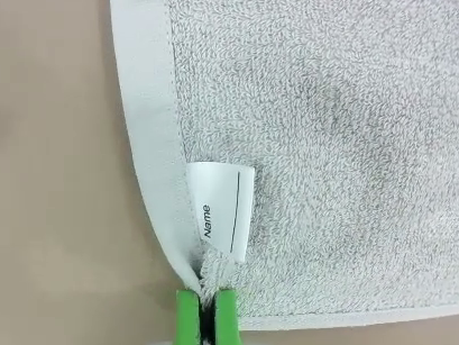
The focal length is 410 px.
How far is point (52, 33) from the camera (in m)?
0.125
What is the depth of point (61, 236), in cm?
15.6
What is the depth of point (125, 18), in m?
0.123
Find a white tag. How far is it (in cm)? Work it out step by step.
Pixel: (222, 209)
Edges: (216, 248), (221, 163)
Size in pixels = √((221 - 216)² + (248 - 163)²) = 85 px
Real size ≈ 3.2 cm
Distance = focal length × real size / size in pixels = 410 × 3.2 / 85 = 15.4 cm
